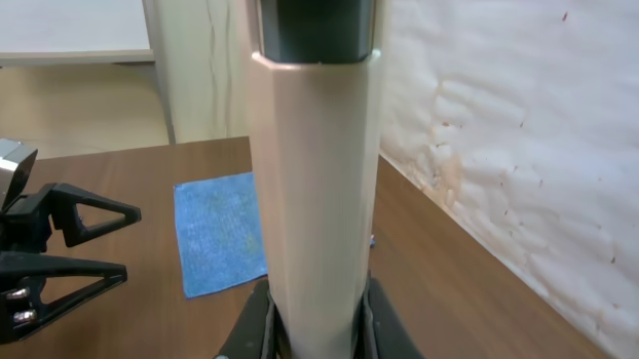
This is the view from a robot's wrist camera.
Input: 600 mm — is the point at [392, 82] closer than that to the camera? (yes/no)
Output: No.
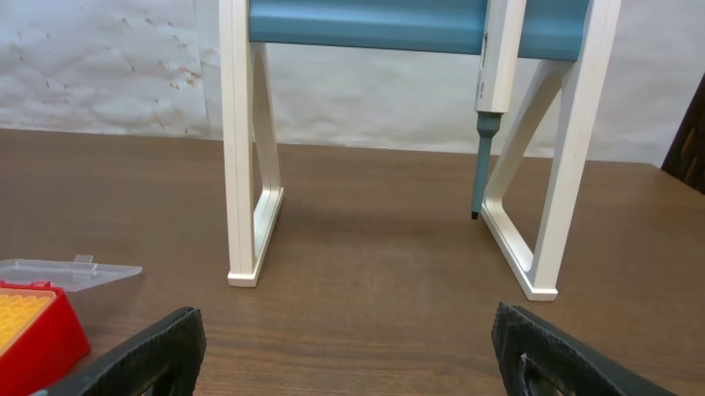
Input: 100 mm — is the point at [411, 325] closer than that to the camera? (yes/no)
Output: No.
